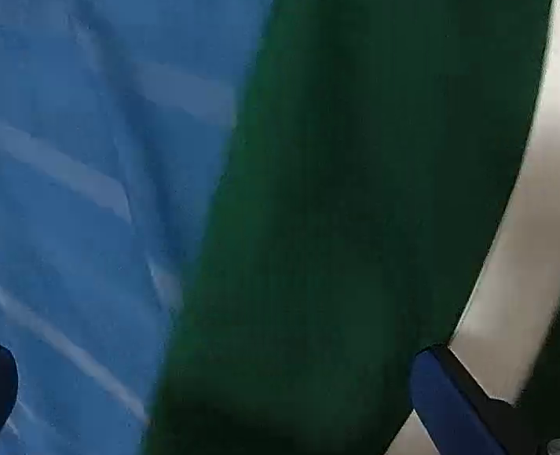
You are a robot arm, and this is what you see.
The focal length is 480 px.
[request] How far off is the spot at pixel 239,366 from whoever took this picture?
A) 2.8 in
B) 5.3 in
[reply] B)
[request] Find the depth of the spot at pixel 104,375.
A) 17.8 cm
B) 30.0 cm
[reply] A)
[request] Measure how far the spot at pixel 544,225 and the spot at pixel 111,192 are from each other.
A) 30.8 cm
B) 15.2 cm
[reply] B)
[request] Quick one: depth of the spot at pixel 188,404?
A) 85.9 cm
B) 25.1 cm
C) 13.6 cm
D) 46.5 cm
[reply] C)
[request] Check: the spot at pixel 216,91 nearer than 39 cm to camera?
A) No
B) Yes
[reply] B)
